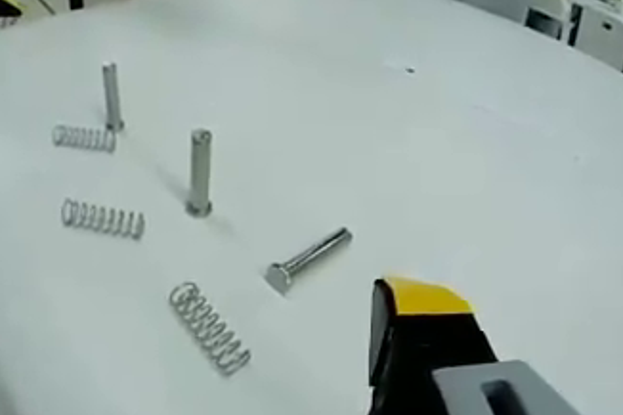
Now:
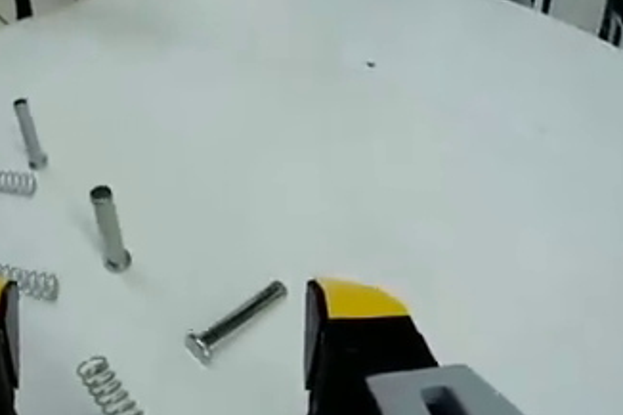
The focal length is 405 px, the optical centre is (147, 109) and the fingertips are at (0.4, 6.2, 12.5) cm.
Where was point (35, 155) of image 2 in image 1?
[113, 119]
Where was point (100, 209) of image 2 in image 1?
[197, 149]
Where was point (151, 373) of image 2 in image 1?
[237, 301]
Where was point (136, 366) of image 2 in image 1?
[223, 294]
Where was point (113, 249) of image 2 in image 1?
[198, 194]
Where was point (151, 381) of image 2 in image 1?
[238, 307]
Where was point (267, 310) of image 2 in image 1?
[335, 251]
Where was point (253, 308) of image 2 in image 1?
[324, 249]
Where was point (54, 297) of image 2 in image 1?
[139, 235]
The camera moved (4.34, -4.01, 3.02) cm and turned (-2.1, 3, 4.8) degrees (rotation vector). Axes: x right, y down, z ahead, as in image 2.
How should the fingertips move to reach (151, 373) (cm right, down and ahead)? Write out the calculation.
Match in image 1: (237, 301)
Lens distortion: too large to triangulate
Estimated depth ~ 17.0 cm
Right of the camera ~ 0.2 cm
Down from the camera ~ 13.1 cm
Offset = (right, down, depth) - fingertips = (0.2, 13.1, 17.0) - (0.4, 6.2, 12.5) = (-0.2, 6.9, 4.5) cm
If I closed now, would that point be between the fingertips? no
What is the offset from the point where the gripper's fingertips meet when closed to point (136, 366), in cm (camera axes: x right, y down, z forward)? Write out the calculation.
Match in image 1: (223, 294)
Lens distortion: too large to triangulate
Estimated depth ~ 17.4 cm
Right of the camera ~ -0.5 cm
Down from the camera ~ 12.9 cm
Offset = (right, down, depth) - fingertips = (-0.5, 12.9, 17.4) - (0.4, 6.2, 12.5) = (-0.9, 6.7, 4.9) cm
If I closed now, would that point be between the fingertips? no
